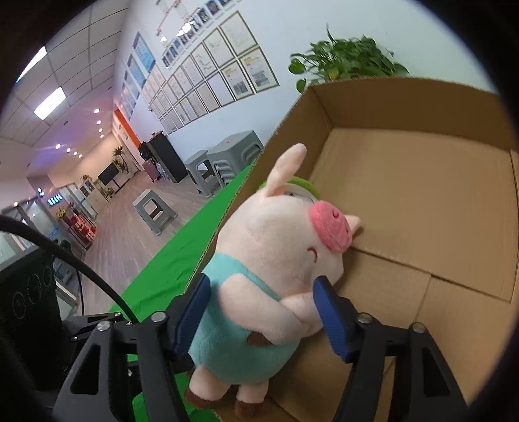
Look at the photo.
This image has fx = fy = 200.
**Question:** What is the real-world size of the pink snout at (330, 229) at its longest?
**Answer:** Roughly 1.5 inches.

